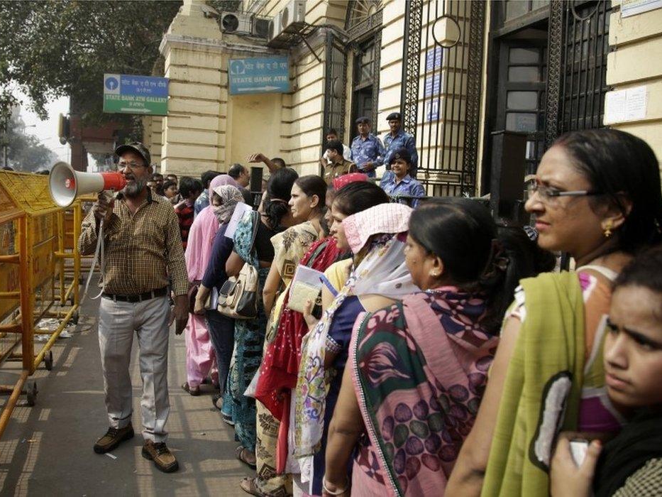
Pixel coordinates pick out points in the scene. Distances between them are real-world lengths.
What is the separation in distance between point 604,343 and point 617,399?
0.12 meters

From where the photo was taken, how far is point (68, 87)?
27.0 metres

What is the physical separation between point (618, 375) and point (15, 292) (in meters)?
4.35

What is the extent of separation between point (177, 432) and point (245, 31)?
616 inches

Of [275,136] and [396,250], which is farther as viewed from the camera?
[275,136]

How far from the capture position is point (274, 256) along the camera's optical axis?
3.61 metres

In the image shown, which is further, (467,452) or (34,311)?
(34,311)

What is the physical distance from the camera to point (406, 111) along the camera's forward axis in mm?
10054

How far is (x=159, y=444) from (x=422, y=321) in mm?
2833

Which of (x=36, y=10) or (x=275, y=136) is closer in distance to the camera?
(x=275, y=136)

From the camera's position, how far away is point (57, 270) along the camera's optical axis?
25.5 ft

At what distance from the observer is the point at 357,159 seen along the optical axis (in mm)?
9880

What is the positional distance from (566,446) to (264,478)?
8.60 ft

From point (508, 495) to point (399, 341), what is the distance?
0.52m

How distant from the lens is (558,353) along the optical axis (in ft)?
4.20

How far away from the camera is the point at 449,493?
155cm

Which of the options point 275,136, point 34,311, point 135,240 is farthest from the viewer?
point 275,136

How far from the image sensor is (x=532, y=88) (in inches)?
360

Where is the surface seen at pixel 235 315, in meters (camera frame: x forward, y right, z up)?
(3.99, -0.61, -0.43)

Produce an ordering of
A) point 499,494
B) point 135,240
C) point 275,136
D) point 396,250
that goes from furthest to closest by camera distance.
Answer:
point 275,136
point 135,240
point 396,250
point 499,494

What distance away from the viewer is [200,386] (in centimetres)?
559

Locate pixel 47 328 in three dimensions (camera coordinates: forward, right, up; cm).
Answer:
(698, -314, -88)

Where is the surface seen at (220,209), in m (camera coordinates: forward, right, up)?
(5.09, -0.90, 0.32)
